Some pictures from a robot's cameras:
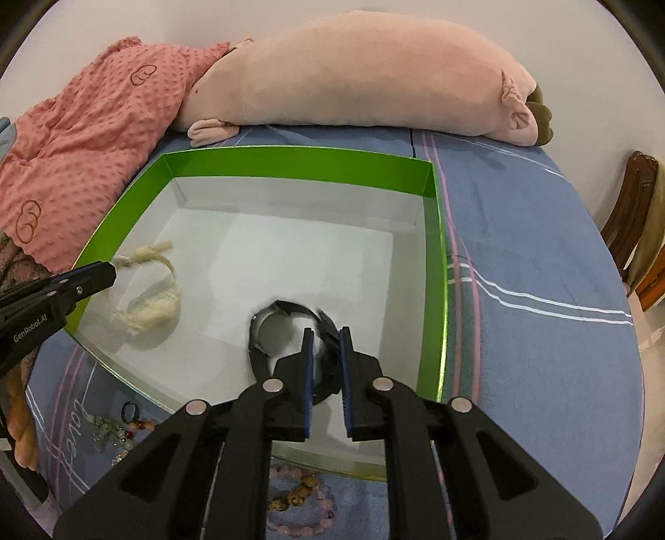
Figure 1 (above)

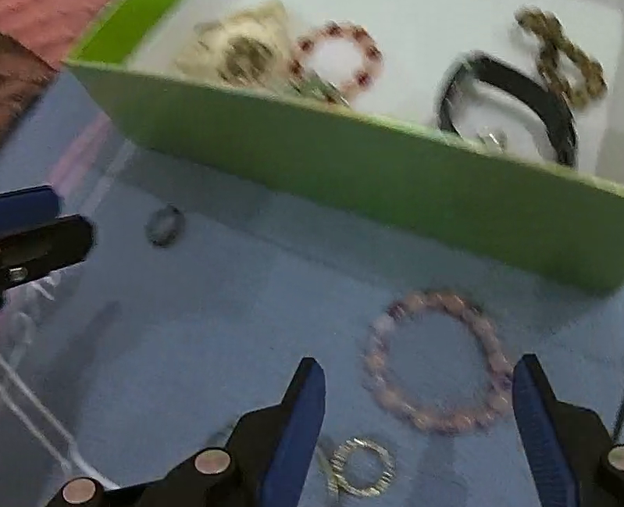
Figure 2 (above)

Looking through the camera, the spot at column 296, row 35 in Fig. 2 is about 0.271 m away.
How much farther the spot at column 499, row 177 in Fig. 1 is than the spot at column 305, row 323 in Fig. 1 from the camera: 0.107 m.
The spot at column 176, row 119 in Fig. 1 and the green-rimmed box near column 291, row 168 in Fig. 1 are 0.361 m apart.
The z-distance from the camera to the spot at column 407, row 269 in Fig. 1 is 0.203 m.
